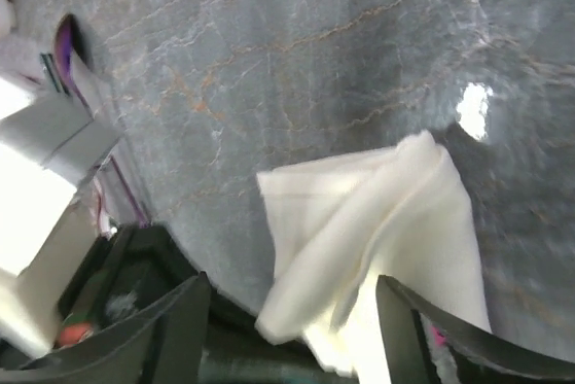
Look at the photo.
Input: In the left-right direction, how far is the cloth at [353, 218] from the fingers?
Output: 21 millimetres to the right.
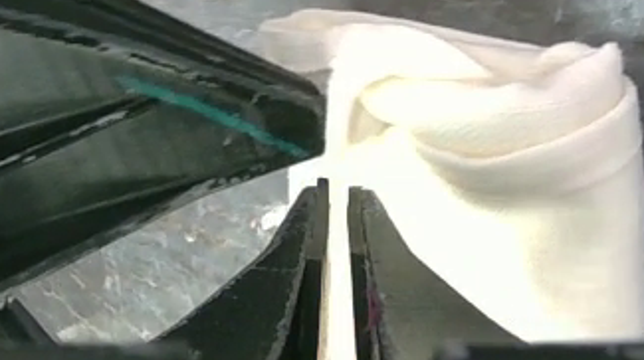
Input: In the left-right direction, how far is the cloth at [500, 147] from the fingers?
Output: 30 millimetres to the right.
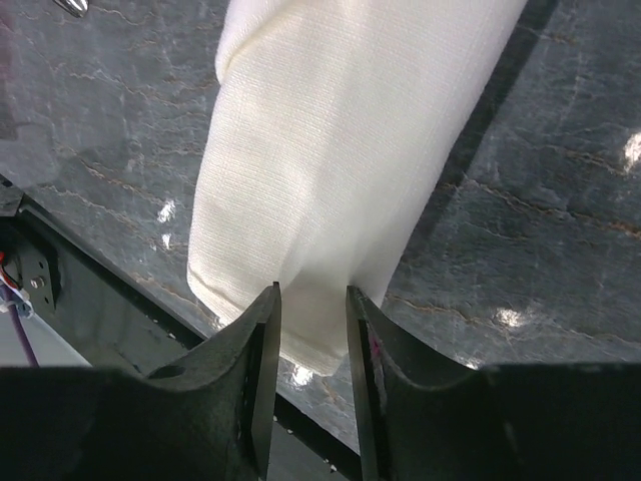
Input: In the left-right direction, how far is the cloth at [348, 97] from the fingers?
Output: 12 millimetres to the right.
